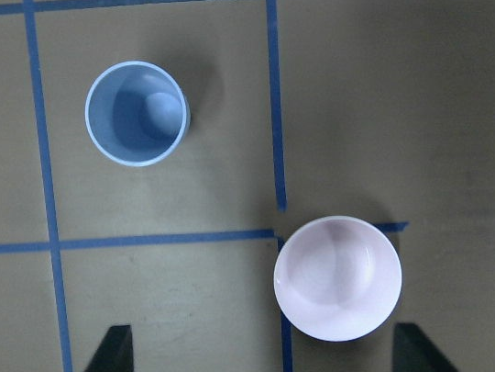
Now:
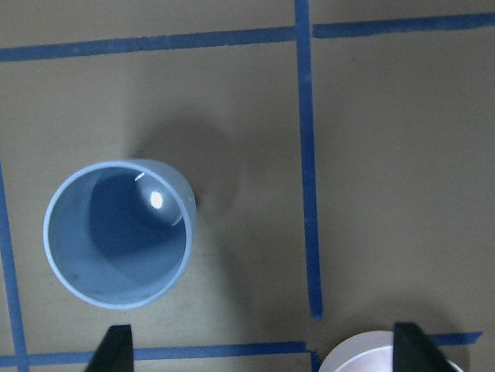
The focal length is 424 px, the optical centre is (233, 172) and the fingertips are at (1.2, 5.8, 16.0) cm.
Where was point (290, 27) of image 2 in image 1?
out of view
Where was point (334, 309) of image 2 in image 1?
[295, 203]
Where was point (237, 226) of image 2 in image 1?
[221, 137]
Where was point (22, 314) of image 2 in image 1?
[56, 208]
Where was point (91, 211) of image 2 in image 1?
[114, 114]
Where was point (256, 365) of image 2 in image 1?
[235, 247]
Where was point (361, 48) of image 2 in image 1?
[314, 2]
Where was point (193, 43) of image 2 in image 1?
out of view
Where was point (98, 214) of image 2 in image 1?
[118, 120]
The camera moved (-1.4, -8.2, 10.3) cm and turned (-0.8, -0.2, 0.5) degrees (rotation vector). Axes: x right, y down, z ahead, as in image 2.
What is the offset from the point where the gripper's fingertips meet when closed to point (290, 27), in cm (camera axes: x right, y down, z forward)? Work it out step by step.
Same point in image 1: out of view, so can't triangulate
Estimated depth ≈ 30.4 cm
Right of the camera = (x - centre x) × depth / focal length = (290 - 233) × 30.4 / 424 = 4.1 cm
Down from the camera = (y - centre y) × depth / focal length = (27 - 172) × 30.4 / 424 = -10.4 cm
Offset = (right, down, depth) - fingertips = (4.1, -10.4, 30.4) - (1.2, 5.8, 16.0) = (2.9, -16.2, 14.4) cm
Between the fingers? no
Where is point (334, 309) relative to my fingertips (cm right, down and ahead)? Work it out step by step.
Same point in image 1: (295, 203)
Lens distortion: small
Without the rotation = (295, 203) rotated by (0.8, 0.2, -0.5) degrees = (297, 197)
Disparity in y = 197 - 309 = -112 px
Pixels from centre = 197 - 172 = 25 px
Depth = (focal length × move down - pixels from centre × move ahead) / disparity = (424 × (-8.2) - 25 × 10.3) / (-112) = (-3476.8 - 257.5) / (-112) = -3734.3 / (-112) = 33.3 cm
Right of the camera = (x - centre x) × depth / focal length = (334 - 233) × 33.3 / 424 = 7.9 cm
Down from the camera = (y - centre y) × depth / focal length = (309 - 172) × 33.3 / 424 = 10.8 cm
Offset = (right, down, depth) - fingertips = (7.9, 10.8, 33.3) - (1.2, 5.8, 16.0) = (6.7, 5.0, 17.3) cm
Between the fingers? no
